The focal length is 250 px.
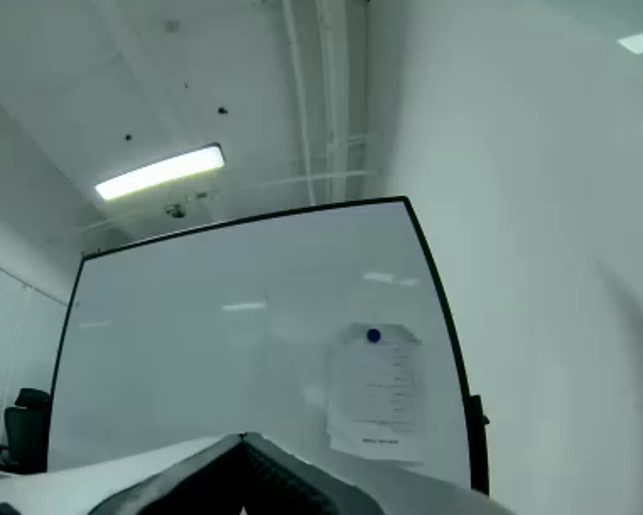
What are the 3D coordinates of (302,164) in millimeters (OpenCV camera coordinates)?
(-179, -1055, 2930)

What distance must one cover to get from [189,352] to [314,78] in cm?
235.3

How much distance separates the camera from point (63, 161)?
2013mm

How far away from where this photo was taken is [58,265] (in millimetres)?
2117

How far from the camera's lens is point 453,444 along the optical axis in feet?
1.509

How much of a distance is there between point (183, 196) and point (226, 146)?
84.2cm

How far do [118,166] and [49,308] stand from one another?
1958 millimetres

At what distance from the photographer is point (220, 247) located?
736 mm

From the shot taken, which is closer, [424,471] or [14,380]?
[424,471]

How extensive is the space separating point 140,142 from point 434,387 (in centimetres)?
313.8

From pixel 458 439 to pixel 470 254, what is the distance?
3.113 feet

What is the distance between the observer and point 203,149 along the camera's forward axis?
1755mm

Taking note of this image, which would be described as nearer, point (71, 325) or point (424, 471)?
point (424, 471)

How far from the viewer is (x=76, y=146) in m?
1.968

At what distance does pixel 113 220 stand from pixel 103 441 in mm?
3120

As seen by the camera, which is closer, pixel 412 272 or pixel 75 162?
pixel 412 272

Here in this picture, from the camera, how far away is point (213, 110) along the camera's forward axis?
2.233 m

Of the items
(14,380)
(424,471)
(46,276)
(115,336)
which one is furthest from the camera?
(46,276)

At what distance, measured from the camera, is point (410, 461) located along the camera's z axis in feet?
1.438

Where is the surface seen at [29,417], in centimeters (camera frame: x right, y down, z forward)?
(-215.8, 115.4, 84.6)

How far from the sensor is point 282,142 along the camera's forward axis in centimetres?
267.7

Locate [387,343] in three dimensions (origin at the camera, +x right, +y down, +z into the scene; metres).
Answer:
(0.158, 0.192, 0.583)

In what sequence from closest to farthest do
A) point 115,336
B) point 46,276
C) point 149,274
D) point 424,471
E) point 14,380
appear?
point 424,471, point 115,336, point 149,274, point 14,380, point 46,276
